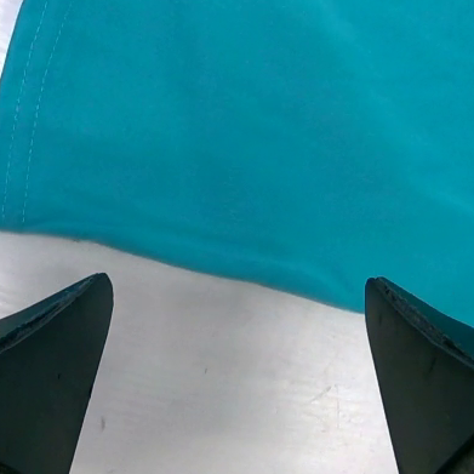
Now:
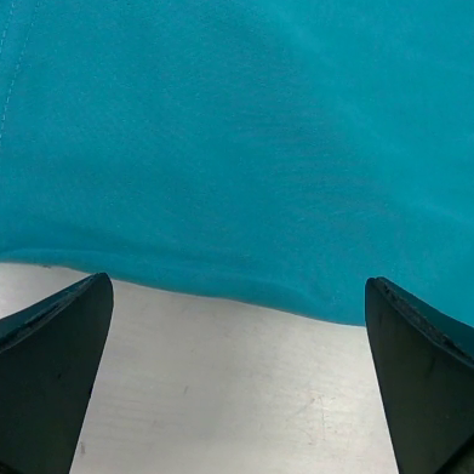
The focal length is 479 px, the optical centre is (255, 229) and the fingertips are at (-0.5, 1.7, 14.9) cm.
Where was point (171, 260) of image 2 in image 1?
[196, 241]
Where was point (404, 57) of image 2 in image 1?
[436, 50]
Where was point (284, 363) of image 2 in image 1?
[302, 349]
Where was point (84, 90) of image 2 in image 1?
[120, 66]
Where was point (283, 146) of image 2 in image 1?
[312, 133]
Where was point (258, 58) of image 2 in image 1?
[292, 45]
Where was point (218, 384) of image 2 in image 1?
[237, 367]
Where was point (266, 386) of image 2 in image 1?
[283, 371]
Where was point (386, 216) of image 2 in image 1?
[408, 208]
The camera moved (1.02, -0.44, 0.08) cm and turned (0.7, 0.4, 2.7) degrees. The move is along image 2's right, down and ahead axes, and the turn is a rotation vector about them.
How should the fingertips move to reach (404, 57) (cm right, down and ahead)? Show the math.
Same point in image 1: (436, 50)
Lens distortion: small
With the camera's turn undone = (436, 50) rotated by (-0.7, -0.4, -2.7) degrees = (423, 49)
Parallax in x = 423 − 404 = 19 px
Pixels from centre = 423 − 255 = 168 px
Depth = (focal length × move right − pixels from centre × move ahead) / parallax = (479 × 1.02 − 168 × 0.08) / 19 = (488.58 − 13.44) / 19 = 475.14 / 19 = 25.0 cm
Right of the camera = (x − centre x) × depth / focal length = (404 − 255) × 25.0 / 479 = 7.8 cm
Down from the camera = (y − centre y) × depth / focal length = (57 − 229) × 25.0 / 479 = -9.0 cm
Offset = (right, down, depth) − fingertips = (7.8, -9.0, 25.0) − (-0.5, 1.7, 14.9) = (8.3, -10.7, 10.1) cm
If I closed now, would that point be between the fingertips? no
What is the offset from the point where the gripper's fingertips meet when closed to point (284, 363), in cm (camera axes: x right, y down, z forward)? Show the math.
Same point in image 1: (302, 349)
Lens distortion: small
With the camera's turn undone = (302, 349) rotated by (-0.7, -0.4, -2.7) degrees = (305, 353)
Parallax in x = 305 − 284 = 21 px
Pixels from centre = 305 − 255 = 50 px
Depth = (focal length × move right − pixels from centre × move ahead) / parallax = (479 × 1.02 − 50 × 0.08) / 21 = (488.58 − 4) / 21 = 484.58 / 21 = 23.1 cm
Right of the camera = (x − centre x) × depth / focal length = (284 − 255) × 23.1 / 479 = 1.4 cm
Down from the camera = (y − centre y) × depth / focal length = (363 − 229) × 23.1 / 479 = 6.5 cm
Offset = (right, down, depth) − fingertips = (1.4, 6.5, 23.1) − (-0.5, 1.7, 14.9) = (1.9, 4.8, 8.2) cm
If I closed now, would that point be between the fingertips? no
